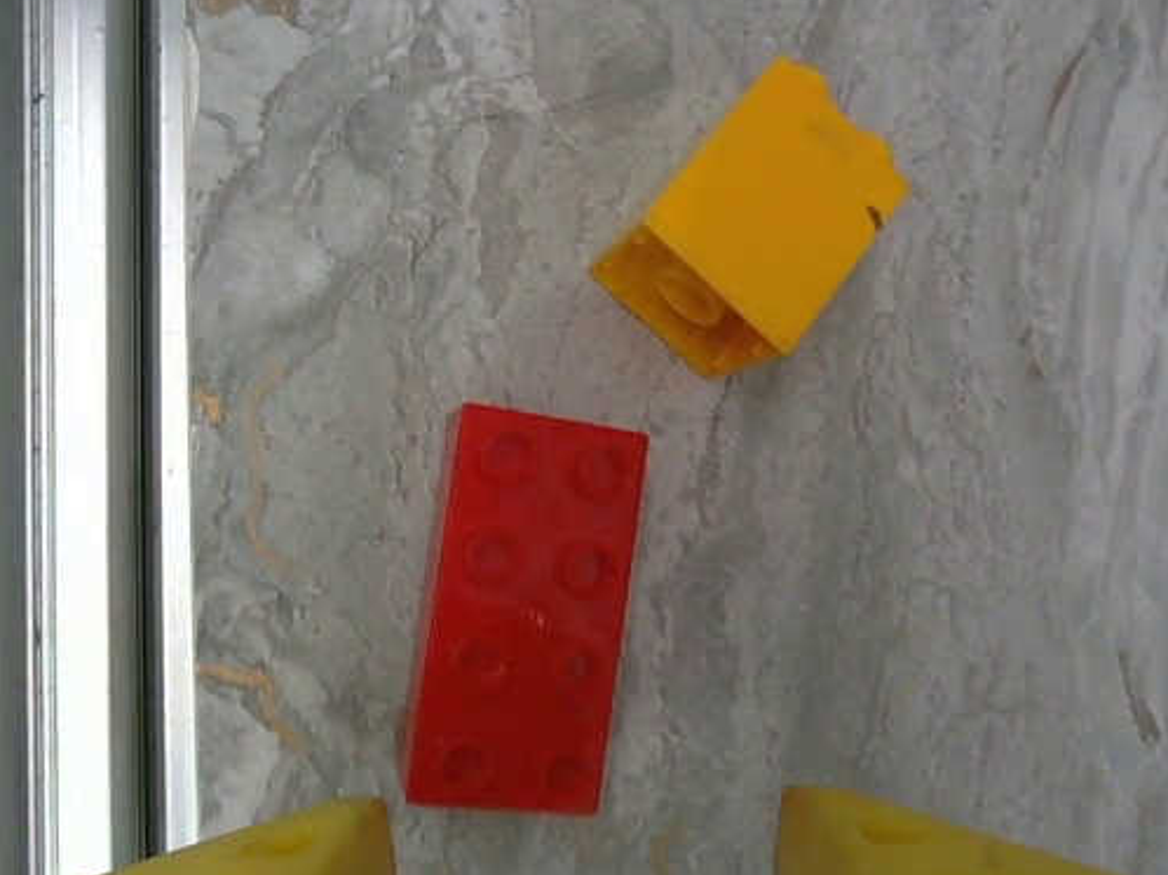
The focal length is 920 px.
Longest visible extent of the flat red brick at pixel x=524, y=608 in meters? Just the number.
0.064
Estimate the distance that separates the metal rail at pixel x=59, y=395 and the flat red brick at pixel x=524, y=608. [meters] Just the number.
0.082
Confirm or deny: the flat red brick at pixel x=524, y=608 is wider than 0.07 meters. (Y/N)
N.
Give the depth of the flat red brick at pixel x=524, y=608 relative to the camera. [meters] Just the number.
0.150
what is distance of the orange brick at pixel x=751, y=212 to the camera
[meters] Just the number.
0.145
